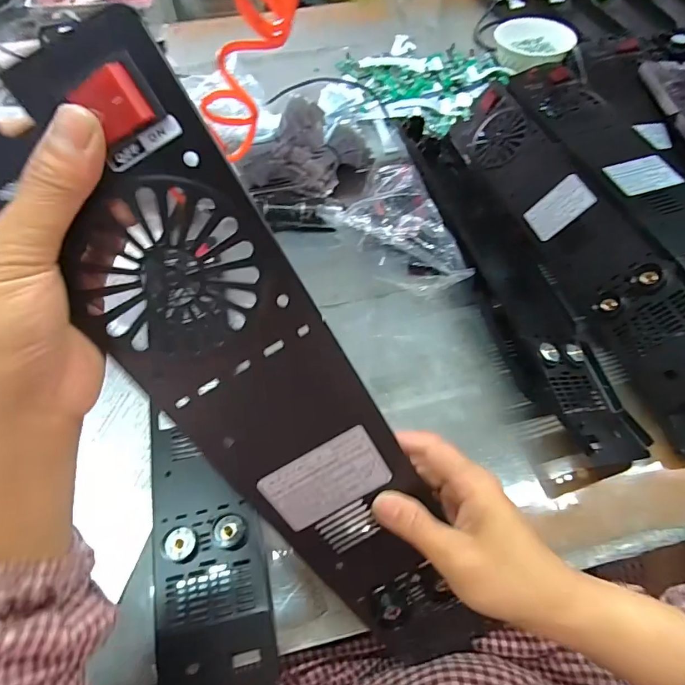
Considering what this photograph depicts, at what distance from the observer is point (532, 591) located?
250 millimetres

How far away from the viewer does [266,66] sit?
3.062 ft

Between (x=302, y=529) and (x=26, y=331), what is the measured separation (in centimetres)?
19.5

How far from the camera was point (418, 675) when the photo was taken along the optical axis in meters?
0.382

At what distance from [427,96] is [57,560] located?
0.875 metres

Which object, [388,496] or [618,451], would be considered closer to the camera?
[388,496]

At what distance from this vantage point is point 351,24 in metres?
1.026

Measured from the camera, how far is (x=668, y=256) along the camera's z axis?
46.6 centimetres

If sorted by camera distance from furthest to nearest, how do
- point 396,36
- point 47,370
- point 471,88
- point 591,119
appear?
point 396,36
point 471,88
point 591,119
point 47,370

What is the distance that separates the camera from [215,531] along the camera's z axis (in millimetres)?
402

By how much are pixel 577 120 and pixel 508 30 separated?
456mm

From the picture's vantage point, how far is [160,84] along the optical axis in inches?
6.62

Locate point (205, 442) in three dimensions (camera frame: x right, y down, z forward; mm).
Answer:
(-74, 54, 238)

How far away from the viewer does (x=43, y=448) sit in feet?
0.572

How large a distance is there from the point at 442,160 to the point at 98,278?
622 mm

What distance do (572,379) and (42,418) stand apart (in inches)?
18.83

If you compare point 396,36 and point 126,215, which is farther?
point 396,36

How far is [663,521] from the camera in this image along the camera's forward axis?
42.8 centimetres

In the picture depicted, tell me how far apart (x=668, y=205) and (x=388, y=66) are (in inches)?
22.98

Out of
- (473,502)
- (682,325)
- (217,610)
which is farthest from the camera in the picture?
(682,325)

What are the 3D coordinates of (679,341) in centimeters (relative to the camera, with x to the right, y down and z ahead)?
(34.0, -0.1, 46.0)

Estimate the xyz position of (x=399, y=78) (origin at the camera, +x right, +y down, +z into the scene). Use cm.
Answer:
(10.2, -47.6, 81.8)

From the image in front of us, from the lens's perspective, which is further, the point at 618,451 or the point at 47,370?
the point at 618,451
